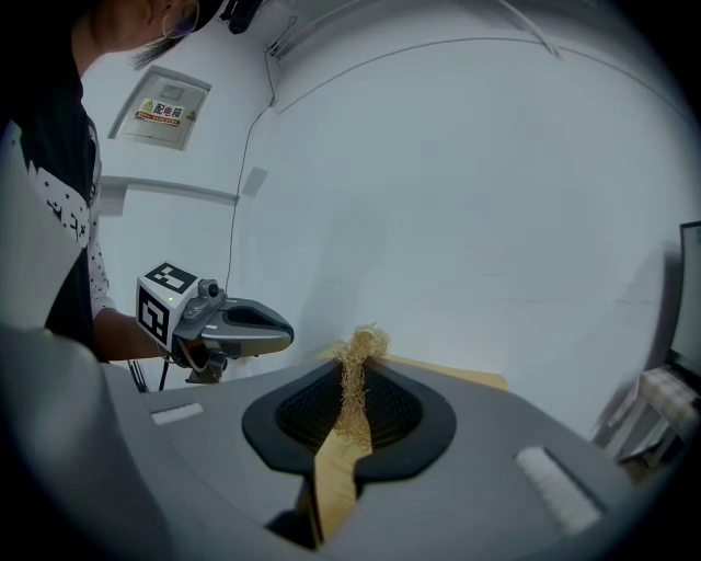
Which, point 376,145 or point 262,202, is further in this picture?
point 262,202

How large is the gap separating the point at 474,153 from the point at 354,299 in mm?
673

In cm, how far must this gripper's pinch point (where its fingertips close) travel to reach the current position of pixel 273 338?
11.7

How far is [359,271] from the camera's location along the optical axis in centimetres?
62.3

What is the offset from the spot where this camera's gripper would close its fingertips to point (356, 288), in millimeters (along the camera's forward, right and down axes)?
(528, 20, -2)

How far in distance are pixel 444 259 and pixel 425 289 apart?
11.4 centimetres

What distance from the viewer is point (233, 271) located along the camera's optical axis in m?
0.92

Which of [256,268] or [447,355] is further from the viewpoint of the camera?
[256,268]

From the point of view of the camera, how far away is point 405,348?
0.56 metres

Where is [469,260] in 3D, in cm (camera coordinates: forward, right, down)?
(43.9, 35.0, -4.6)

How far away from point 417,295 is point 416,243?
17.0cm

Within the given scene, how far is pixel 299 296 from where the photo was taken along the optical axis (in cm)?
79.2

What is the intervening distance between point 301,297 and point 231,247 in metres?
0.60

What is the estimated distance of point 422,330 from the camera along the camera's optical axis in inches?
20.59

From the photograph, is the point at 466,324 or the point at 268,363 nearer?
the point at 466,324

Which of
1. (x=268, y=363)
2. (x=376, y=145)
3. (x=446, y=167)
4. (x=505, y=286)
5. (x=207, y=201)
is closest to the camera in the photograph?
(x=505, y=286)

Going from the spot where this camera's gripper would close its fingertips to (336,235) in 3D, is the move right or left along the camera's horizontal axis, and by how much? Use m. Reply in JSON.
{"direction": "left", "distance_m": 0.060}

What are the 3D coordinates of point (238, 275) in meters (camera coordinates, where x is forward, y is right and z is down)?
(0.946, -0.743, 0.001)

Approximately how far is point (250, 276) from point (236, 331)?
103.2 centimetres

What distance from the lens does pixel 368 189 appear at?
1.921 feet

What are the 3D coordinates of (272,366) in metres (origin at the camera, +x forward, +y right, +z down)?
(0.995, -0.560, 0.631)

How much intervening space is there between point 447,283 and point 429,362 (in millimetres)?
284

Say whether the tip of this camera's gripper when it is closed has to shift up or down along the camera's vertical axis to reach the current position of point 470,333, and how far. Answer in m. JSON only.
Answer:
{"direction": "down", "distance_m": 0.131}

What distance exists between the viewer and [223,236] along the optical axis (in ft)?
2.82

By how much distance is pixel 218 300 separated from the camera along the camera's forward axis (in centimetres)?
18.5

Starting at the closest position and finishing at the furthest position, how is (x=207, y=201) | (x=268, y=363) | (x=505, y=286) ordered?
(x=505, y=286)
(x=207, y=201)
(x=268, y=363)

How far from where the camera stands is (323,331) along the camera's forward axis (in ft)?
2.40
